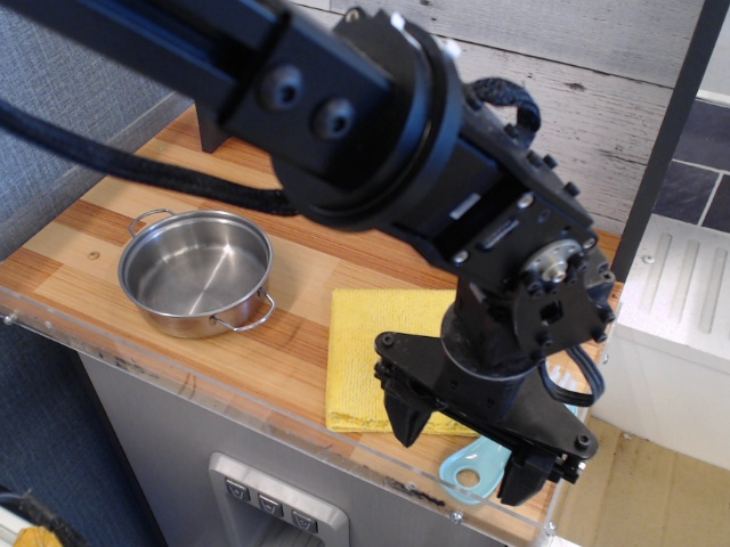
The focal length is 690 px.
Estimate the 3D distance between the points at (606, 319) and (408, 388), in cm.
10.4
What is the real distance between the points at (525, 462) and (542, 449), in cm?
0.9
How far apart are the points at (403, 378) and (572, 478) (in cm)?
8.3
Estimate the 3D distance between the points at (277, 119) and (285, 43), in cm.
1.4
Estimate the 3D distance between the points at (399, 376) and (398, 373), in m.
0.002
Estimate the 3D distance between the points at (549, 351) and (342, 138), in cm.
13.1
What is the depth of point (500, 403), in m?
0.272
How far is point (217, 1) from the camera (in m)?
0.113
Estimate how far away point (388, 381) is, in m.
0.325
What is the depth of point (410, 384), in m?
0.313
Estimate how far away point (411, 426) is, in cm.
33.0
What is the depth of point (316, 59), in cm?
12.5
